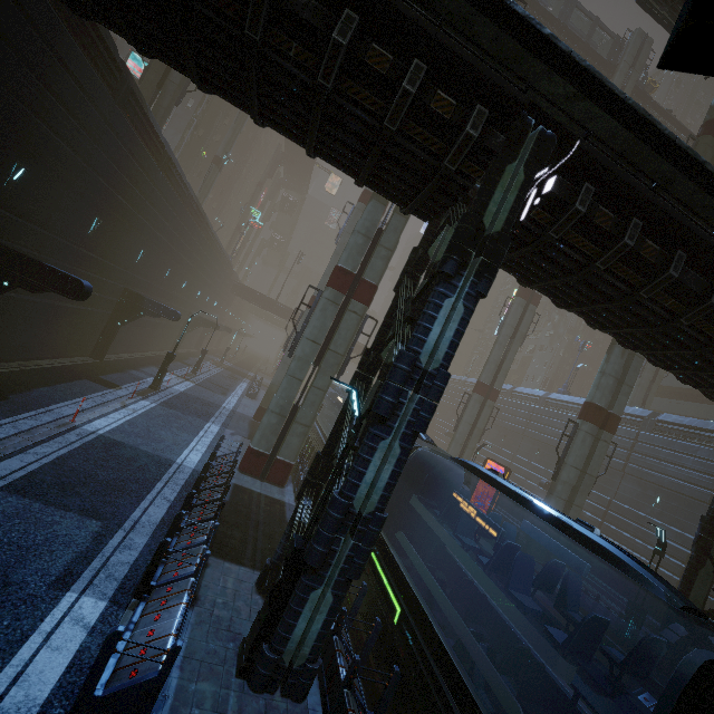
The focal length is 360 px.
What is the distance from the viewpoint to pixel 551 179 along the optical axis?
7.10 m

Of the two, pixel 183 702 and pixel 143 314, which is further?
pixel 143 314

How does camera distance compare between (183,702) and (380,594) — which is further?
(380,594)

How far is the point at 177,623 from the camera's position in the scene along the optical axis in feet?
20.1

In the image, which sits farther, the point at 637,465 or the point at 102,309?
the point at 637,465

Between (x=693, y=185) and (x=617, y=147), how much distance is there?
1.68 metres

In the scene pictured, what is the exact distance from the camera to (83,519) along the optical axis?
8578 millimetres

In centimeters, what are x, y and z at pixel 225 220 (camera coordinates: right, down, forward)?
(-2928, -3053, 7975)

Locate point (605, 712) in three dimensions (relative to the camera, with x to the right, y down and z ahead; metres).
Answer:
(3.28, 4.69, 4.71)

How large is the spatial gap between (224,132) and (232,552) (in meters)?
61.1

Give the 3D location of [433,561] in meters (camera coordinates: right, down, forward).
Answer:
(2.28, 6.11, 10.65)

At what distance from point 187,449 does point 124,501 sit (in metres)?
5.66

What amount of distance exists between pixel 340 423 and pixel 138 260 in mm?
21457

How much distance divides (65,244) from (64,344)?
6.65 metres

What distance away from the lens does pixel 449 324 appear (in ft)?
22.9

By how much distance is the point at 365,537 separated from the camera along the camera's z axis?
671 cm

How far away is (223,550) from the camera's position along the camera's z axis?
987 cm

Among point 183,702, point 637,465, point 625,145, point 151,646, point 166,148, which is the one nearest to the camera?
point 151,646

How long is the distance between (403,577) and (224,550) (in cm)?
496

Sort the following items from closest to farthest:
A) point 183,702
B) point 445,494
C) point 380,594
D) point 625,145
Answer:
point 183,702, point 625,145, point 380,594, point 445,494

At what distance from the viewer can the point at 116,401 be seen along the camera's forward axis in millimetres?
17188

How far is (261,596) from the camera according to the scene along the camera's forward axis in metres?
8.80

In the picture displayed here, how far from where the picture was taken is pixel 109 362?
931 inches
